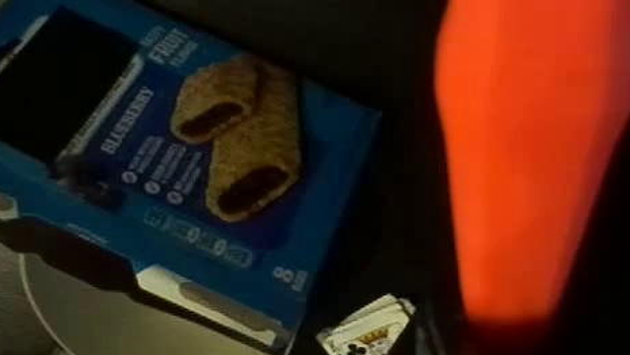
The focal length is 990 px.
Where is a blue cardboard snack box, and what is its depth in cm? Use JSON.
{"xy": [103, 125], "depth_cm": 47.1}
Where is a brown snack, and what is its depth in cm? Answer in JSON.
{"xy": [254, 159], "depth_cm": 48.7}
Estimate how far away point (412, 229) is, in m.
0.587
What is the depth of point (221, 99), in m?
0.505
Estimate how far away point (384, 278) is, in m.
0.611
